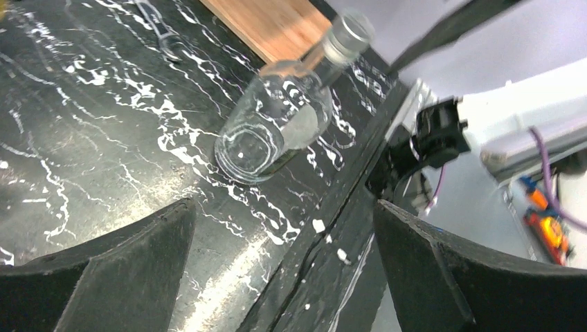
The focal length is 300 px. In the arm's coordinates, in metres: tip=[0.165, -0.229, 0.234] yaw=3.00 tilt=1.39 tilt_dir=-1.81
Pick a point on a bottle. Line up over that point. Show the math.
Bottle: at (277, 121)
Going straight down, the gripper lands at: (186, 269)
Gap right in the image ≈ 0.038 m
Gap up in the image ≈ 0.119 m
Image right, in the arm's axes = (cos(yaw), sin(yaw)) = (cos(3.00), sin(3.00)) = (-0.990, 0.141)
Image up, in the arm's axes = (-sin(yaw), cos(yaw)) = (-0.141, -0.990)
Move = gap right × image right + gap up × image up = 0.038 × (-0.990, 0.141) + 0.119 × (-0.141, -0.990) = (-0.054, -0.112) m
New position = tip + move = (0.165, -0.229) + (-0.054, -0.112) = (0.111, -0.341) m
Length of the move = √((-0.054)² + (-0.112)²) = 0.124 m
Lined up before moving (within 0.02 m)? 0.124 ≥ 0.02, so no
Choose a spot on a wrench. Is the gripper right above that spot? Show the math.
Wrench: at (169, 39)
Going straight down, the gripper lands at: (186, 269)
Gap right in the image ≈ -0.074 m
Gap up in the image ≈ 0.310 m
Image right, in the arm's axes = (cos(yaw), sin(yaw)) = (cos(3.00), sin(3.00)) = (-0.990, 0.141)
Image up, in the arm's axes = (-sin(yaw), cos(yaw)) = (-0.141, -0.990)
Move = gap right × image right + gap up × image up = -0.074 × (-0.990, 0.141) + 0.310 × (-0.141, -0.990) = (0.030, -0.317) m
New position = tip + move = (0.165, -0.229) + (0.030, -0.317) = (0.195, -0.546) m
Length of the move = √(0.030² + (-0.317)²) = 0.318 m
Lined up (within 0.02 m)? 0.318 ≥ 0.02, so no
